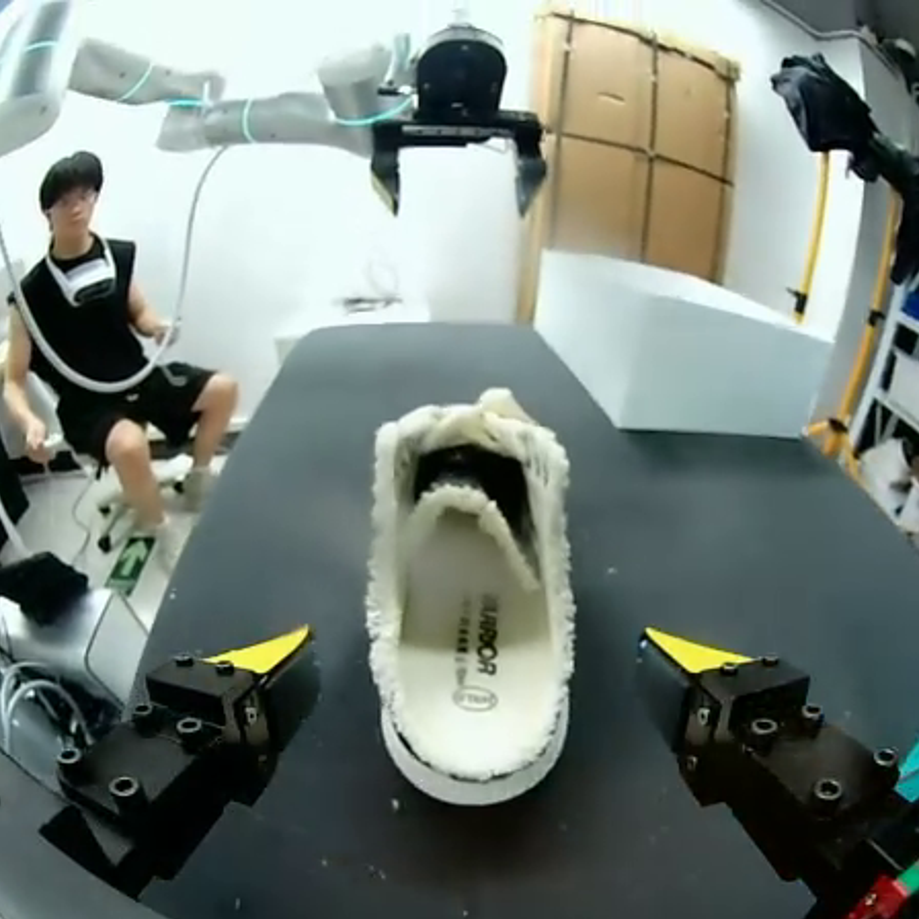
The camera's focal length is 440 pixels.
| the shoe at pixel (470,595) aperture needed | 0.081 m |
